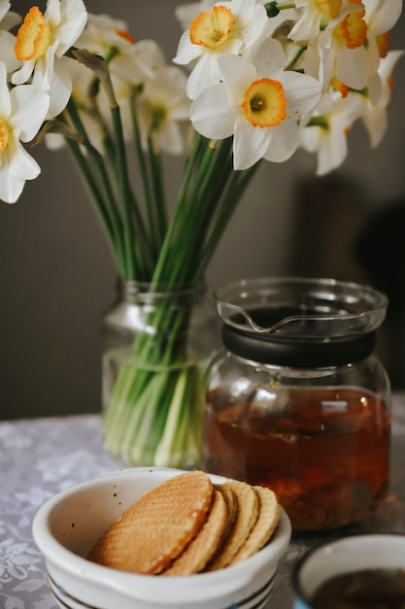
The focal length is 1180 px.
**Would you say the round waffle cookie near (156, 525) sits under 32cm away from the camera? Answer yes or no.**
No.

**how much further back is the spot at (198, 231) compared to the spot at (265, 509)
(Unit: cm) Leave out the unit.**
20.3

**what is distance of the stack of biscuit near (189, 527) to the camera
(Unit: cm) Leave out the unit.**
63.3

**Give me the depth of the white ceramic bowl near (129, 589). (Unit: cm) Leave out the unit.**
60.1

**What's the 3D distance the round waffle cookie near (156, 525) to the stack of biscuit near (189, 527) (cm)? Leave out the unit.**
2.6

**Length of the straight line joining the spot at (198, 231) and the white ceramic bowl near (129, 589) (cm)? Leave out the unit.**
32.9

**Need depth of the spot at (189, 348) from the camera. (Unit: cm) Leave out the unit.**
90.2

